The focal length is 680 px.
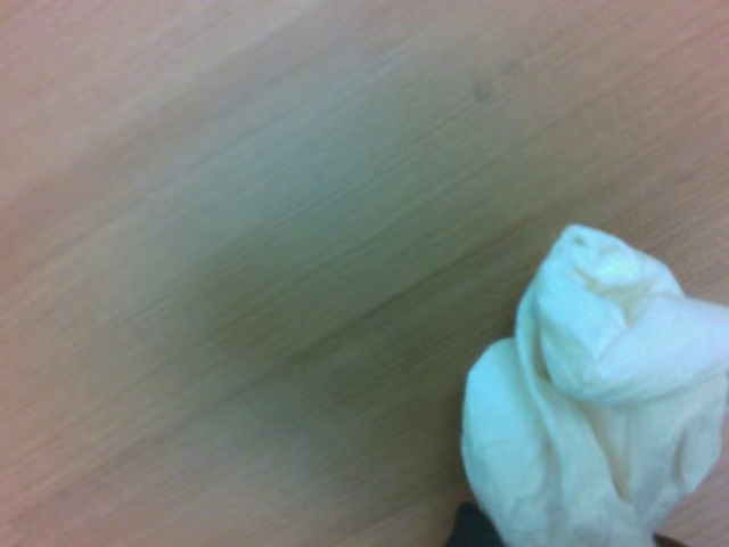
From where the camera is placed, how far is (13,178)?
113 millimetres

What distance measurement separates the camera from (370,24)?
0.110 meters

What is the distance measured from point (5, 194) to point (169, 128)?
0.029 metres

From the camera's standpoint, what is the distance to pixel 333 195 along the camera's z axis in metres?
0.112

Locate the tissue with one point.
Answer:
[592, 398]

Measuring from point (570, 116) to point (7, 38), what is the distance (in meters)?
0.091

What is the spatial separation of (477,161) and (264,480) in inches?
2.58

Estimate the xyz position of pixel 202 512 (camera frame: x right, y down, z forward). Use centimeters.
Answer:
(-3.0, 4.1, 12.0)

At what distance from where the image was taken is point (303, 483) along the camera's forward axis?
119 millimetres

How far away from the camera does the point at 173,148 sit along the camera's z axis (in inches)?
4.40

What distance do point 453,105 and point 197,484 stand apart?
0.255ft

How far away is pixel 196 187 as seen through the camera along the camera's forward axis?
112mm

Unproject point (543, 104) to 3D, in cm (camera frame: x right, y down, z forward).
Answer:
(2.7, -2.8, 11.1)

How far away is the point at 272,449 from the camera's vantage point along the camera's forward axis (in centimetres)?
11.8

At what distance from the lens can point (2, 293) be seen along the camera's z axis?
0.378 feet
